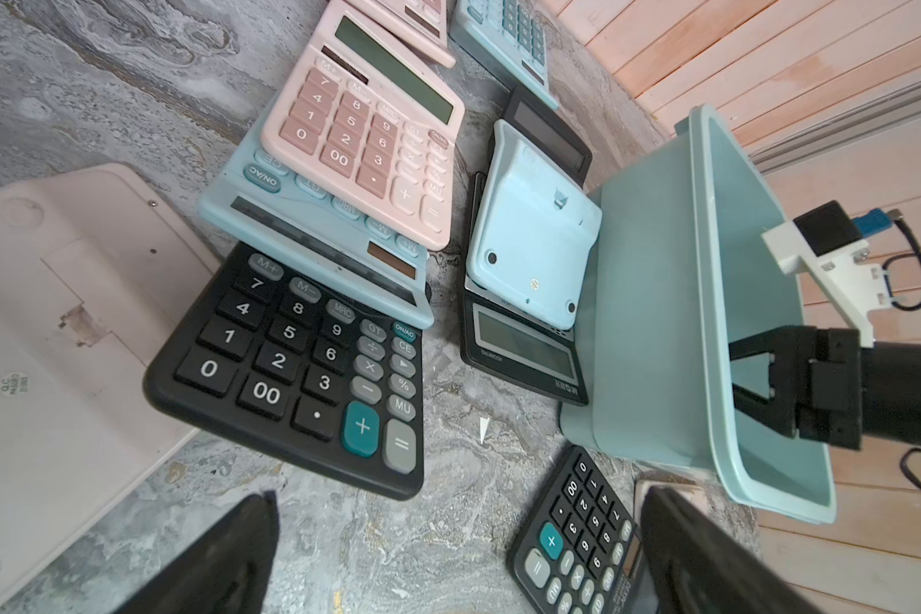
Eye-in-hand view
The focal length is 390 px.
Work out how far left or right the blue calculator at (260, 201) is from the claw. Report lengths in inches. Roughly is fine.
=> My estimate is 4 inches left.
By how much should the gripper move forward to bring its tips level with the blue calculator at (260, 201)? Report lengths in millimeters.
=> Around 120 millimeters forward.
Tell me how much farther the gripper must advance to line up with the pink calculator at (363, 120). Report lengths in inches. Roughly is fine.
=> Estimated 8 inches.
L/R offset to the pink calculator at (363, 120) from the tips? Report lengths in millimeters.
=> Should be 58 millimeters left.
